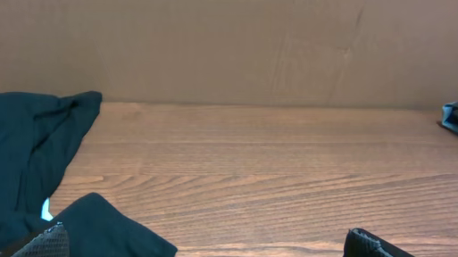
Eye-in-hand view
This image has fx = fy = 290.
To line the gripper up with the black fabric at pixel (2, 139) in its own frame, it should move 11.1 inches to the left and 4.1 inches down.
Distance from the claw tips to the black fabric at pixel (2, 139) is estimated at 16.1 inches.
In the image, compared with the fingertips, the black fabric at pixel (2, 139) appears higher.
